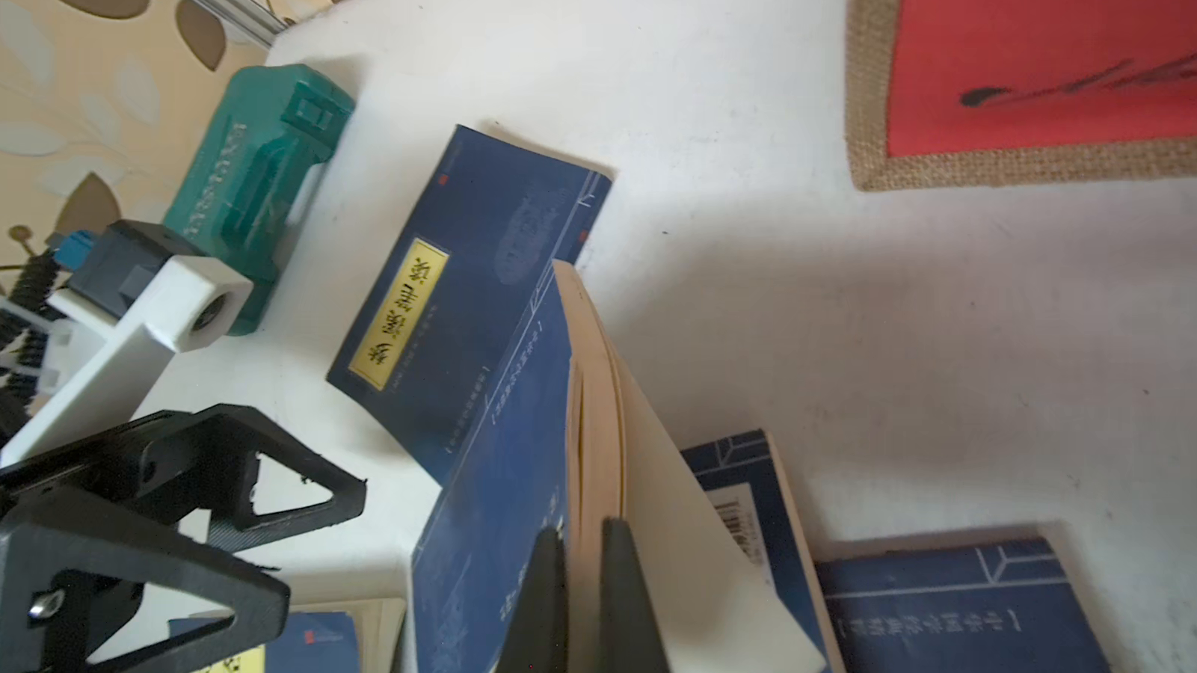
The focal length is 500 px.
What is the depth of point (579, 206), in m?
0.29
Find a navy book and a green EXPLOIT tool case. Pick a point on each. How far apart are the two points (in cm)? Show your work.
Navy book: pixel (505, 211), depth ~ 31.8 cm
Green EXPLOIT tool case: pixel (276, 126), depth ~ 46.7 cm
Difference in the image plane ~ 25.0 cm
Depth difference = 46.7 - 31.8 = 14.9 cm
Straight-line distance = sqrt(difference in the image plane**2 + depth difference**2) = sqrt(25.0**2 + 14.9**2) = 29.1 cm
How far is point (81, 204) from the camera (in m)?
0.61
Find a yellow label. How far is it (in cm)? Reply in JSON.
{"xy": [395, 320], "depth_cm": 33.7}
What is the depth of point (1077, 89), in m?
0.14
